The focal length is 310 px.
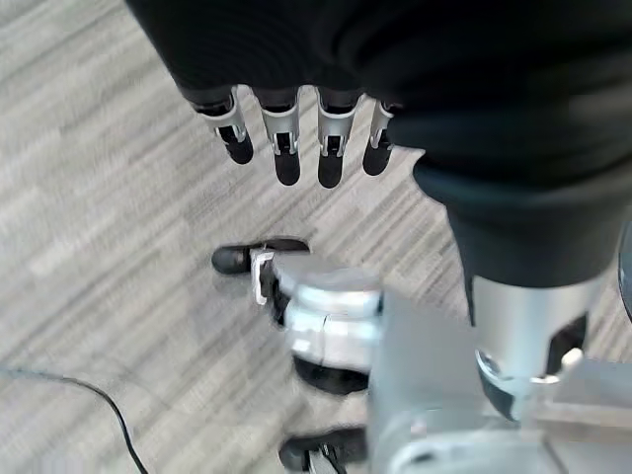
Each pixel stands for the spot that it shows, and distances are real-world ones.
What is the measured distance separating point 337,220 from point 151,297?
1.208 feet

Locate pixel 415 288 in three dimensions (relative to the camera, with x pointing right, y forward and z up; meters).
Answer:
(0.189, 0.630, -0.071)

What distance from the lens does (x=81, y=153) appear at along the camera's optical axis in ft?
1.83

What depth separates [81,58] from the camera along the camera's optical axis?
1.895 feet

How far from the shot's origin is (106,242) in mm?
547

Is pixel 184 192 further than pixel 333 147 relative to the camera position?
Yes

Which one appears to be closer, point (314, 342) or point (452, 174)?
point (452, 174)

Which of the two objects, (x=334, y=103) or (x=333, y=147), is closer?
(x=334, y=103)

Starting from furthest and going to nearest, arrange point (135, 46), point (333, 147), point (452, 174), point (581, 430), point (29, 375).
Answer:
1. point (135, 46)
2. point (29, 375)
3. point (333, 147)
4. point (581, 430)
5. point (452, 174)

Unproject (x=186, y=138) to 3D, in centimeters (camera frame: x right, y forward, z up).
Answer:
(-26.0, 59.4, 22.0)

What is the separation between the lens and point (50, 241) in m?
0.53

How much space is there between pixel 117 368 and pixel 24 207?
31.8 cm

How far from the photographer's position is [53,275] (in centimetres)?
52.5

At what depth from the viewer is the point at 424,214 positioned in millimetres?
662

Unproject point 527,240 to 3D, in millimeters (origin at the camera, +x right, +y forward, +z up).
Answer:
(39, 59, 3)

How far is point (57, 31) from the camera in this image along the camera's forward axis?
1.891 ft

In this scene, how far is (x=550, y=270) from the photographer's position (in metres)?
0.06

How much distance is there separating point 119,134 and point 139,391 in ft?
1.50

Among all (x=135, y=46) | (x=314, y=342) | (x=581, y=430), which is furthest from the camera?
(x=135, y=46)

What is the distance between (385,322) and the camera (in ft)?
0.81

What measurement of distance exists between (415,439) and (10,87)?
0.82 meters

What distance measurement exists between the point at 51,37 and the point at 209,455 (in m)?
0.81
